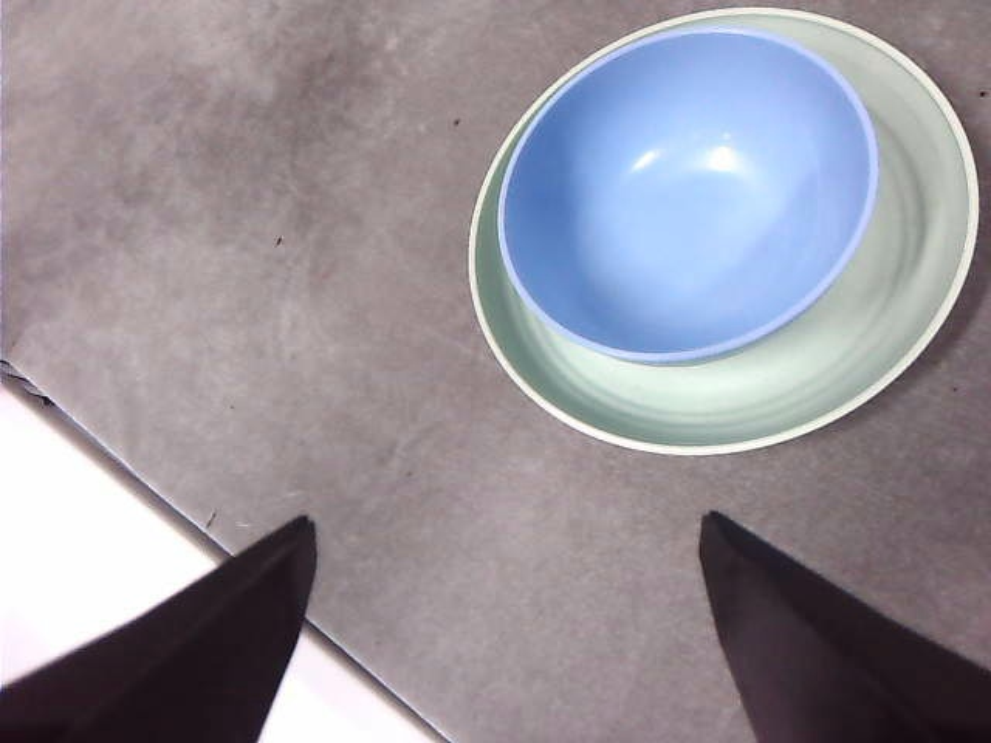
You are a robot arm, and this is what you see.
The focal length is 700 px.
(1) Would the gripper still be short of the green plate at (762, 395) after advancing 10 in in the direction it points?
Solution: no
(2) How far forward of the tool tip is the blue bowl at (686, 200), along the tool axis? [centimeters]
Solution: The approach depth from the fingertips to the blue bowl at (686, 200) is about 22.4 cm.
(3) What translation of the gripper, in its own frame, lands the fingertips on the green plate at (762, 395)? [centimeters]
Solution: In gripper coordinates, the offset from the fingertips to the green plate at (762, 395) is 10.0 cm right, 3.8 cm down and 15.0 cm forward.
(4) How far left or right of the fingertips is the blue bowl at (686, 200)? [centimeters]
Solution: To be in line with the blue bowl at (686, 200), the fingertips should slide 8.2 cm right.
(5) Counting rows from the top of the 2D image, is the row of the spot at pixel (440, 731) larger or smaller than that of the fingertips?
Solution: The row number is larger for the spot at pixel (440, 731).
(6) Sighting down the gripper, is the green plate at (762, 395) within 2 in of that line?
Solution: no
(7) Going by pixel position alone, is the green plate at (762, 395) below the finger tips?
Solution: No.
